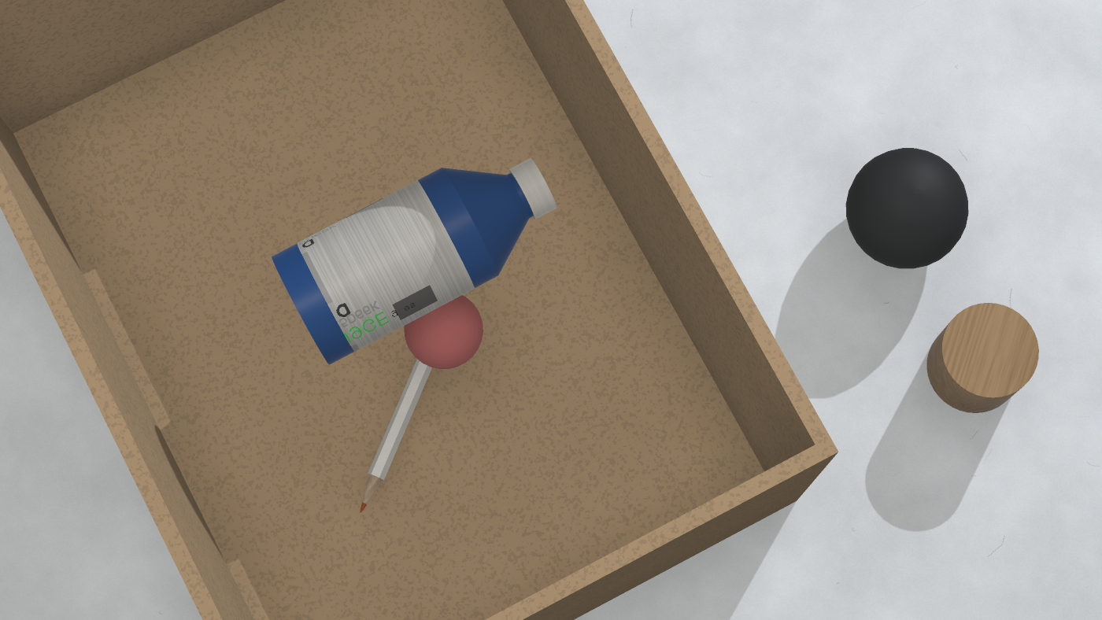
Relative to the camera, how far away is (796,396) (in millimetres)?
1020

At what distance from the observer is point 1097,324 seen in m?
1.20

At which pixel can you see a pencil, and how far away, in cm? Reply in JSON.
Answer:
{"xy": [396, 429], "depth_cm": 117.6}

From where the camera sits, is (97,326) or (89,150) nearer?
(97,326)

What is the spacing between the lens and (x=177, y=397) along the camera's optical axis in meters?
1.19

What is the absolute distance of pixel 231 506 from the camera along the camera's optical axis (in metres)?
1.18

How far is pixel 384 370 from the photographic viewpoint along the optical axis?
46.94 inches

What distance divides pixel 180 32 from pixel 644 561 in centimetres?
41.4

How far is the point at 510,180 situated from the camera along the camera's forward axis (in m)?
1.13

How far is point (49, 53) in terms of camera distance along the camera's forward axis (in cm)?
115.0

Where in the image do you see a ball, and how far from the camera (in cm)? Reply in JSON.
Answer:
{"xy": [446, 334], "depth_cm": 114.6}

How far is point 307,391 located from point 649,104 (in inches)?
10.05

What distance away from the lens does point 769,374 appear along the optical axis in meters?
1.04

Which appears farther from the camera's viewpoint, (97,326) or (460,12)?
(460,12)

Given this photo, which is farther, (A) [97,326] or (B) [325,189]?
(B) [325,189]

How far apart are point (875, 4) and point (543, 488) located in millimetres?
343

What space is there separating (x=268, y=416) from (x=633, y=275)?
0.714 feet

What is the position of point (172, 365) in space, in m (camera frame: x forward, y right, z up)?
(1.192, -0.210, -0.031)

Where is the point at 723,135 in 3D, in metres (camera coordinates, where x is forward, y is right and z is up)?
(1.227, 0.099, 0.100)
